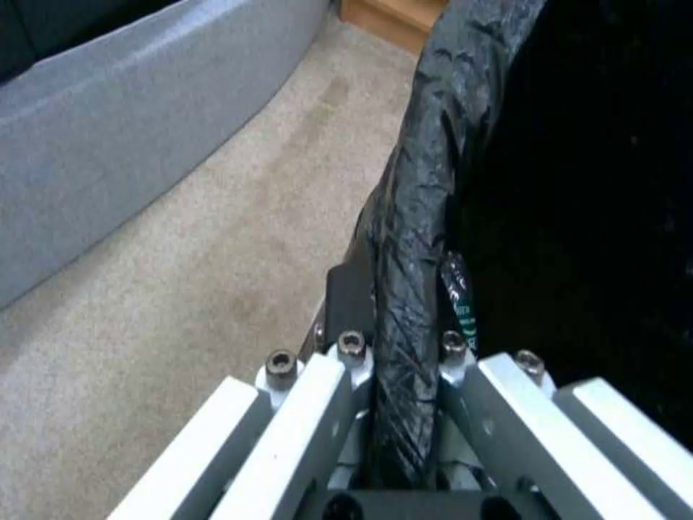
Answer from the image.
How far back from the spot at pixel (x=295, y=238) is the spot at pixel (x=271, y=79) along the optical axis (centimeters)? 12.4
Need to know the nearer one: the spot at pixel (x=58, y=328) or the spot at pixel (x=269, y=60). spot at pixel (x=58, y=328)
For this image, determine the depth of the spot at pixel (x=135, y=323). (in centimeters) 45.1
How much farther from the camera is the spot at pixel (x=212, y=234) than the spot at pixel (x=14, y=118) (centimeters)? 18.5
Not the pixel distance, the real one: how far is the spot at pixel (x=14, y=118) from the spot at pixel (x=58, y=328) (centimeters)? 19.0
